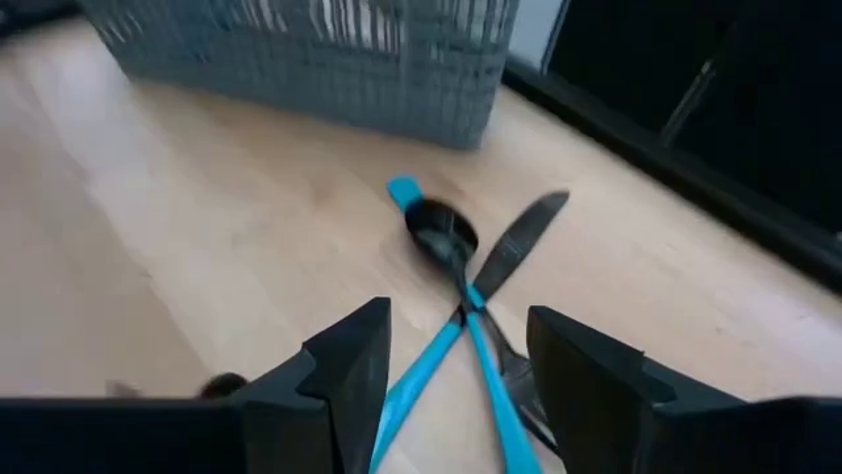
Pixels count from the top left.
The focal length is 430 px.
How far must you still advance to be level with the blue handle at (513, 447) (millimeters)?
~52 millimeters.
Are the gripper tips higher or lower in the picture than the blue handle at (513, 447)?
Higher.
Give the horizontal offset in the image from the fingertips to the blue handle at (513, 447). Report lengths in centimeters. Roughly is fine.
Right 3 centimeters.
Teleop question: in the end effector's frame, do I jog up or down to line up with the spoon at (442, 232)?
Down.
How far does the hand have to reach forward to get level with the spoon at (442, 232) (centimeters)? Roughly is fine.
~14 centimeters.
